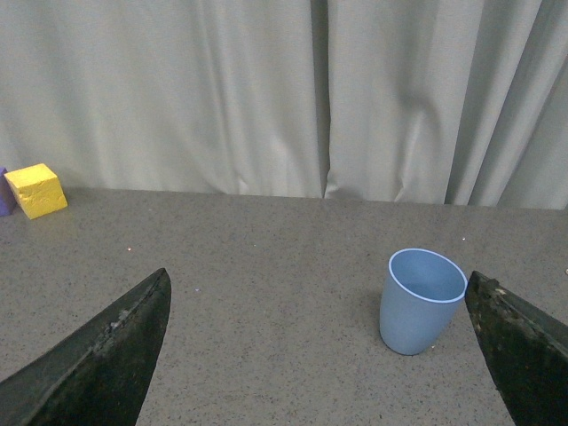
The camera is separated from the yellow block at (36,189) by 55.3 cm.
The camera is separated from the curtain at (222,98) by 56.7 cm.
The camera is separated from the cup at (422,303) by 33.2 cm.
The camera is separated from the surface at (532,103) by 58.3 cm.
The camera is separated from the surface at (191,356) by 38.4 cm.
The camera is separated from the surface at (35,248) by 51.1 cm.
